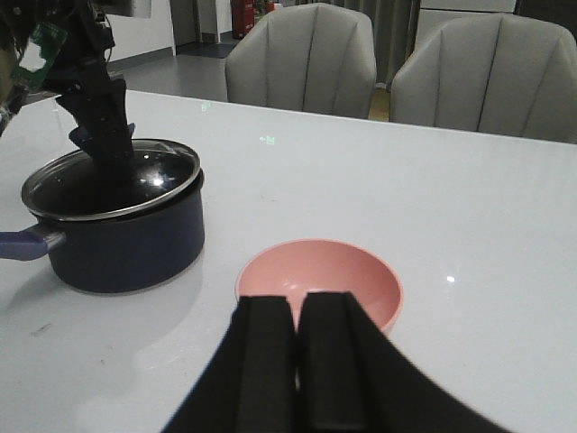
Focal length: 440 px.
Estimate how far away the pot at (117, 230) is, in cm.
42.6
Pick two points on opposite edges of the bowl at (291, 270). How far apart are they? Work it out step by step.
Physical size: about 13.2 cm
Edge pixels: (239, 277), (402, 290)
Size in the image = sqrt((402 - 239)^2 + (290 - 277)^2) = 164 px
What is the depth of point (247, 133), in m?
0.84
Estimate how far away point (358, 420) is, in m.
0.07
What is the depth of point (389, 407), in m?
0.07
